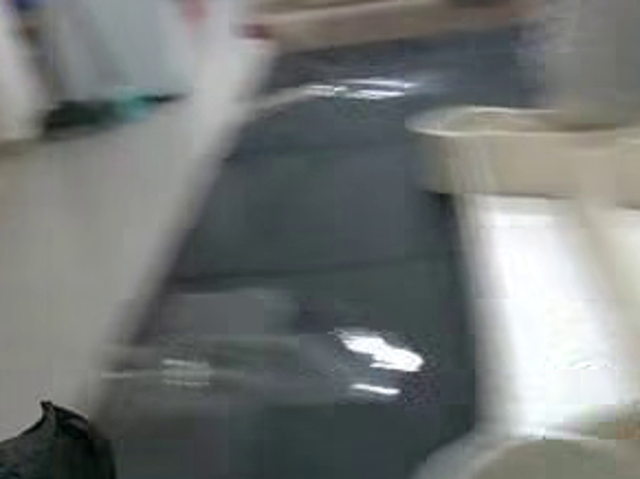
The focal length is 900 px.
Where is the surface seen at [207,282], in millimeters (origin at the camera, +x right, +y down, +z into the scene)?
(-60, 23, 468)

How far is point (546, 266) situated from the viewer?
377mm

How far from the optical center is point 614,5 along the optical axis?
0.460 meters

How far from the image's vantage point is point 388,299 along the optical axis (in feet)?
1.373

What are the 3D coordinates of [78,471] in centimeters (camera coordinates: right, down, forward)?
(-2.5, 2.4, 9.1)

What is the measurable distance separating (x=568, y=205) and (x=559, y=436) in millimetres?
240

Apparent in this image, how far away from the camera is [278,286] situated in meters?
0.452

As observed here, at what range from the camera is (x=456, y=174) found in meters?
0.517

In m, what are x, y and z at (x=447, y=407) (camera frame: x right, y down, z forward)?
(0.047, 0.064, 0.331)

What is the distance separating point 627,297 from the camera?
337mm

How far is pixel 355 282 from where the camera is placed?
1.449 feet

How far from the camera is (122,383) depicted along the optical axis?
1.247ft

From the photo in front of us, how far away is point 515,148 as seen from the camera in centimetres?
49.6
